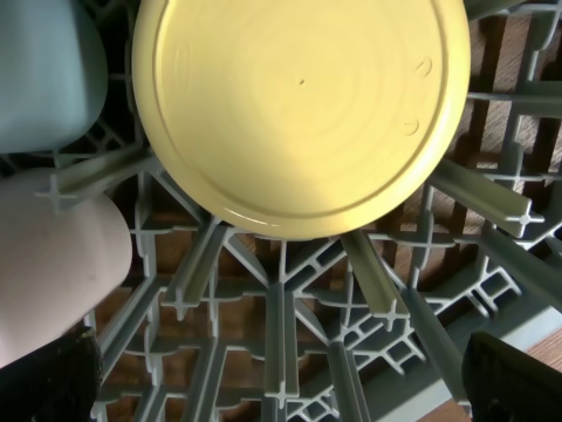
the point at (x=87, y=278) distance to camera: 15.7 centimeters.
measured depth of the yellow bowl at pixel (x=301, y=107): 11.0 centimeters.
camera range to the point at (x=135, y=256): 21.6 centimeters.
